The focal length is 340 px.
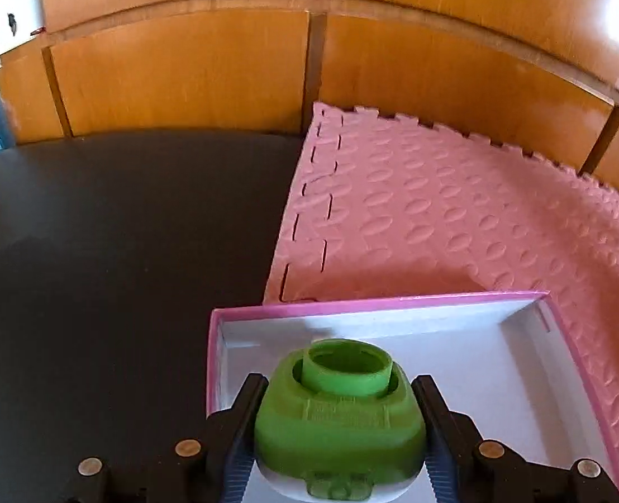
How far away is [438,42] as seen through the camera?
30.1 centimetres

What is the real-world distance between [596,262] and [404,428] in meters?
0.300

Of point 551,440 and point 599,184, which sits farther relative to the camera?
point 599,184

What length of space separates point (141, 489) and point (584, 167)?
1.803 ft

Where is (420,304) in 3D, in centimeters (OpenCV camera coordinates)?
(5.4, 2.5, 16.0)

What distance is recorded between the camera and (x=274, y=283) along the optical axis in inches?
7.84

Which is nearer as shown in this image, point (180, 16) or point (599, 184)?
point (180, 16)

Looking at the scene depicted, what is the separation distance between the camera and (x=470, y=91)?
334 millimetres

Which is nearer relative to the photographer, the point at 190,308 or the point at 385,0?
the point at 190,308

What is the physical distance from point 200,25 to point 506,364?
16.97 inches

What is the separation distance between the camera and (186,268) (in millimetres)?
237

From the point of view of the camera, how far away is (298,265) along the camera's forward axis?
20.9 cm

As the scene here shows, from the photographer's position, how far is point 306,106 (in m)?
0.386

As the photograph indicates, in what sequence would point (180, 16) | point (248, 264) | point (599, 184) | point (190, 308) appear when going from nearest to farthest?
point (190, 308)
point (248, 264)
point (180, 16)
point (599, 184)

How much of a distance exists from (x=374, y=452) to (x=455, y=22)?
1.258 feet

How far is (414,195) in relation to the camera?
0.876 feet

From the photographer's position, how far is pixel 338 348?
0.100 meters

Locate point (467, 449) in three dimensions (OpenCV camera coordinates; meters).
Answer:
(0.038, 0.047, 0.067)

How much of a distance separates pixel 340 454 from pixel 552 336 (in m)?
0.159

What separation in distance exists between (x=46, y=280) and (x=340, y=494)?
0.284 meters

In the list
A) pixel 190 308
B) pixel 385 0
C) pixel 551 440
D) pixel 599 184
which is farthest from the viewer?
pixel 599 184

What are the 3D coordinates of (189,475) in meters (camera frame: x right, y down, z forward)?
(-0.029, 0.049, 0.062)

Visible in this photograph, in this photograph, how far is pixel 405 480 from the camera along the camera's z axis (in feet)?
0.250
